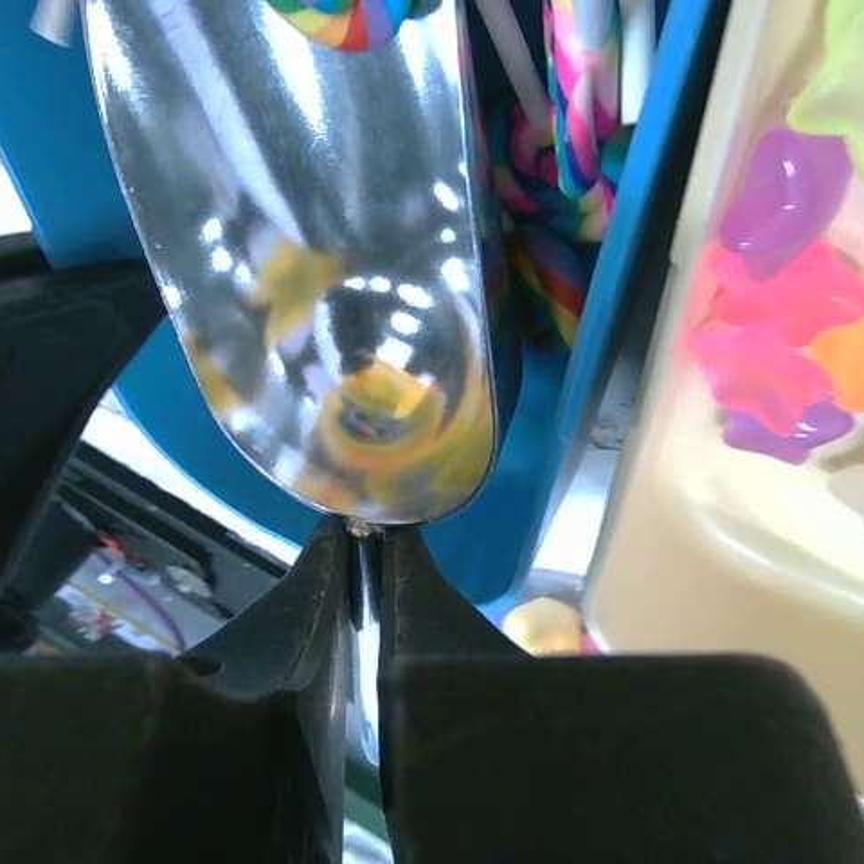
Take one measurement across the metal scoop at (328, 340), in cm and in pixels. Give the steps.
Real size: about 5.3 cm
Edges: (191, 364), (509, 310)
Size in pixels = sqrt((509 - 191)^2 + (364 - 310)^2) = 323 px
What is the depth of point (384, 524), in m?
0.128
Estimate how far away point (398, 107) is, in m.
0.088
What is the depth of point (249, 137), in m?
0.097
